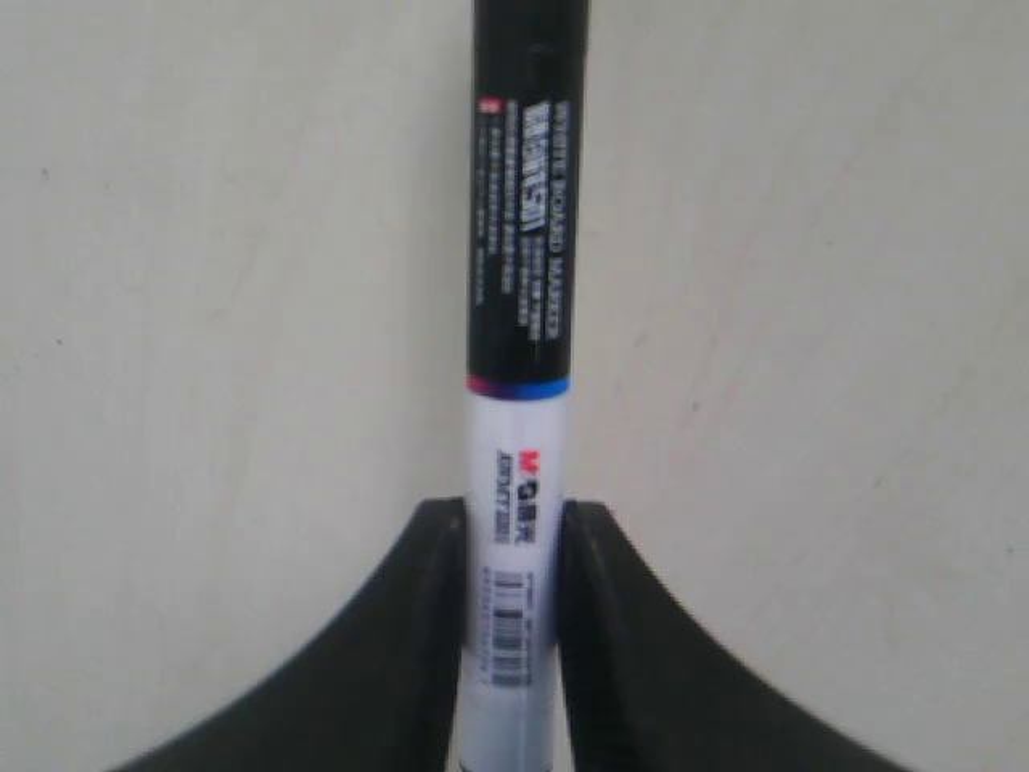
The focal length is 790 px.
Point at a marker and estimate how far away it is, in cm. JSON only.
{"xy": [531, 41], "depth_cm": 8.9}
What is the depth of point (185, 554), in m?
0.219
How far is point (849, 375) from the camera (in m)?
0.139
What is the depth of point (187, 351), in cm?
18.4
